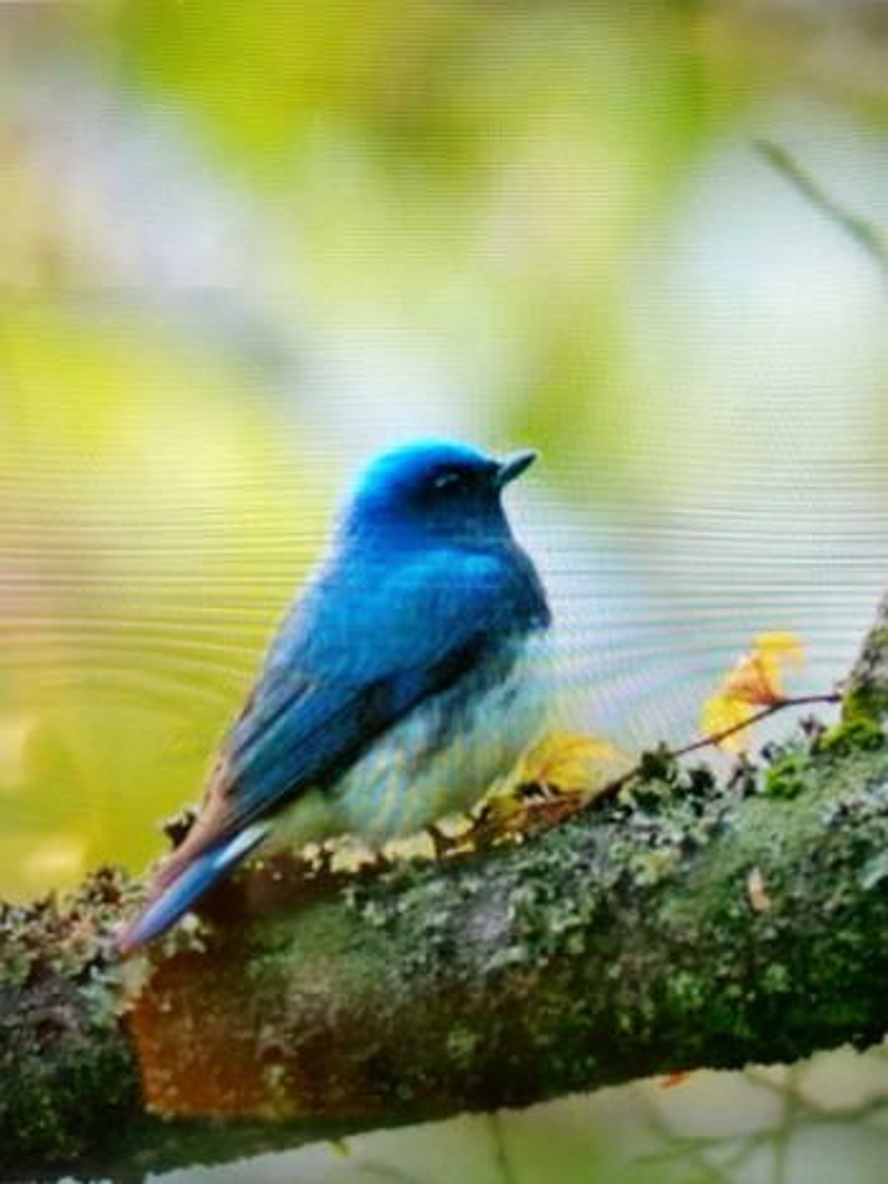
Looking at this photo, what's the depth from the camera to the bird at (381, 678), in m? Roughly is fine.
0.70 metres.

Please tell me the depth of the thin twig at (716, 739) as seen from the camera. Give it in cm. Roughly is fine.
About 70 centimetres from the camera.

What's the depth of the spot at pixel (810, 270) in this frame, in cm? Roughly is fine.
77 centimetres.

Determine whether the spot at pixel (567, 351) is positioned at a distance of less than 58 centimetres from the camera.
Nope

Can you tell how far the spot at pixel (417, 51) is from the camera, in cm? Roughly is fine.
The depth is 79 centimetres.

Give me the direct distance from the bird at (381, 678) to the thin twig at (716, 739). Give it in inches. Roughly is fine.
I get 3 inches.

